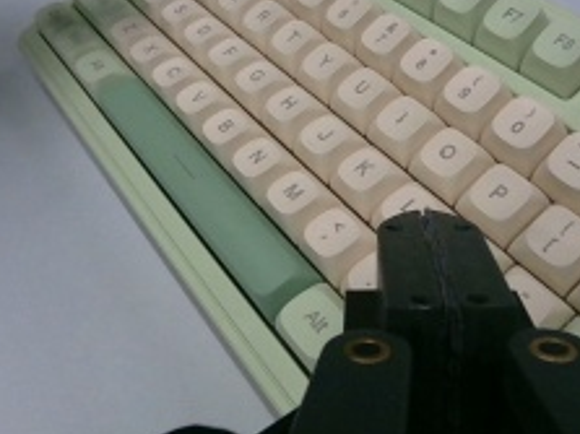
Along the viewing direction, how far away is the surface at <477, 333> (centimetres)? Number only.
6.8

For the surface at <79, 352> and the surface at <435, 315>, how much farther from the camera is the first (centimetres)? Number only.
12.3

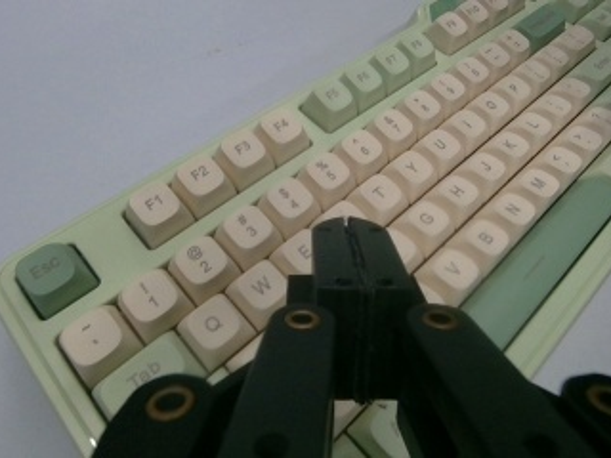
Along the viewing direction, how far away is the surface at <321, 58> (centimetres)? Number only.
25.1

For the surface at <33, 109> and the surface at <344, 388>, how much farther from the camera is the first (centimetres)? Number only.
14.2

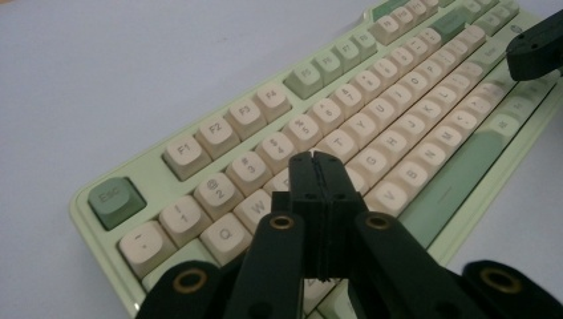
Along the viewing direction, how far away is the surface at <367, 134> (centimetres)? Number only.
16.2

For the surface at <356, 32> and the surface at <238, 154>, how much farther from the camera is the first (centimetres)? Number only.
4.9

